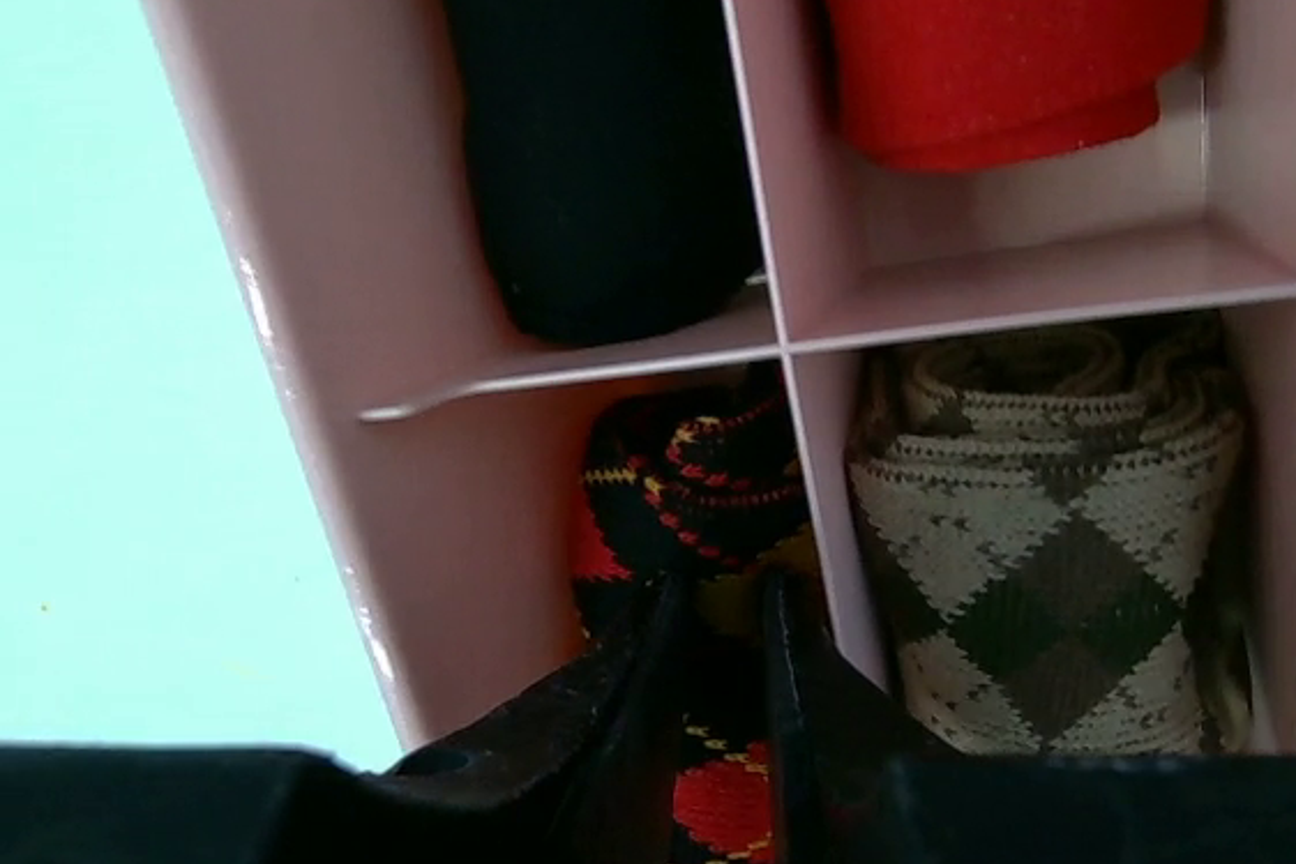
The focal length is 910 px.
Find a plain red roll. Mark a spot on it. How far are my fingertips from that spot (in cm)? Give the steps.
Where the fingertips would meet: pixel (724, 598), depth ≈ 14.9 cm
Plain red roll: pixel (985, 51), depth ≈ 11.3 cm
Forward = object depth - fingertip depth = 11.3 - 14.9 = -3.6 cm
Right of the fingertips ≈ 3.4 cm
Down from the fingertips ≈ -7.3 cm
Distance = sqrt(forward^2 + right^2 + down^2) = sqrt((-3.6)^2 + 3.4^2 + (-7.3)^2) = 8.8 cm
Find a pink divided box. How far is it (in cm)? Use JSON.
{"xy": [439, 422], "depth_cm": 13.6}
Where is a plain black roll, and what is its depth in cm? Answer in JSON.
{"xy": [607, 162], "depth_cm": 12.9}
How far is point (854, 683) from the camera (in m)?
0.097
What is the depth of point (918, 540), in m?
0.130
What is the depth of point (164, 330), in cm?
22.7
